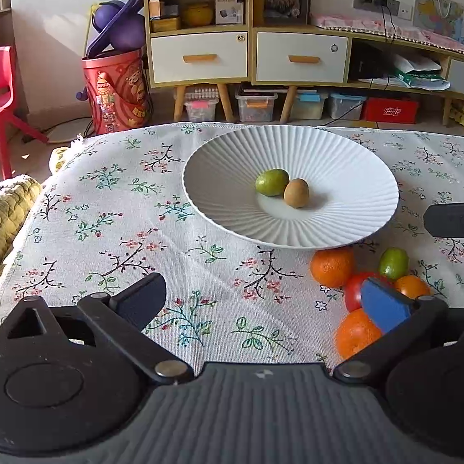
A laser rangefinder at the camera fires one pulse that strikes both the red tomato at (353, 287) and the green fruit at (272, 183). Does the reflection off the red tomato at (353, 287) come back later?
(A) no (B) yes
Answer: (A)
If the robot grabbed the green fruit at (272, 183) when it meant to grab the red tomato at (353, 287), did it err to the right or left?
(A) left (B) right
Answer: (A)
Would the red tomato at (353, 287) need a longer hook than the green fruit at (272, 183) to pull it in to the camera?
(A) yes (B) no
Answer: (B)
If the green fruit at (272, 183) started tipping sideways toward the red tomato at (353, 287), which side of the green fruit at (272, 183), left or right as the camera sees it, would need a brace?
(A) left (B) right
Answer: (B)
